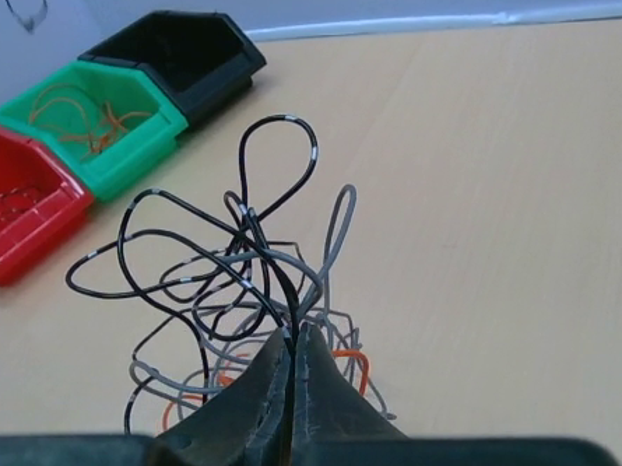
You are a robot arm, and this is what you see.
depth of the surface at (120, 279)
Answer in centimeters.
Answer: About 45.0 cm from the camera.
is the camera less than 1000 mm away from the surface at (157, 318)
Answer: Yes
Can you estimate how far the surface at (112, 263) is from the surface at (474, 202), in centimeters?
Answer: Just about 29.8 cm.
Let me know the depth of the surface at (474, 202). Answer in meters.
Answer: Looks like 0.401 m.
